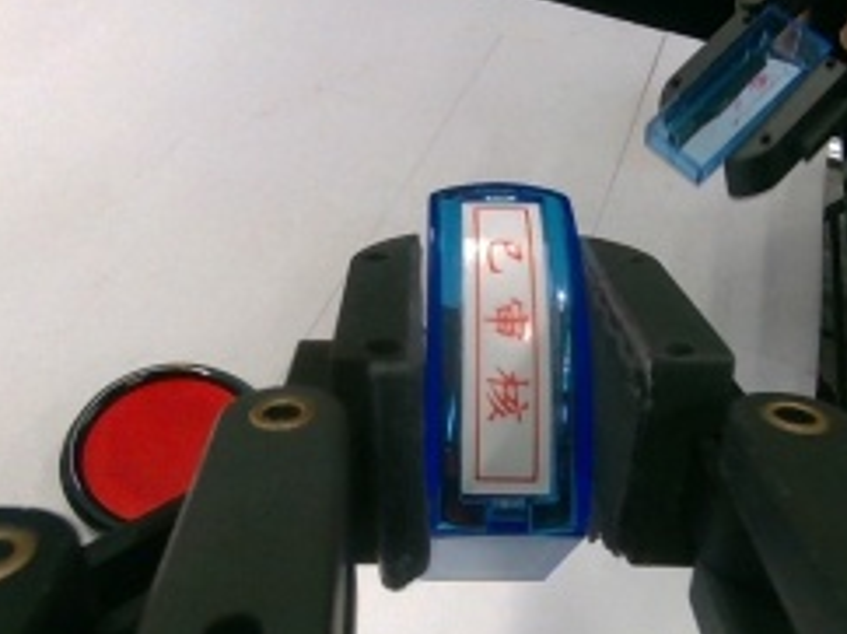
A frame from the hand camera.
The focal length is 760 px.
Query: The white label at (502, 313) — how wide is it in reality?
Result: 1.2 cm.
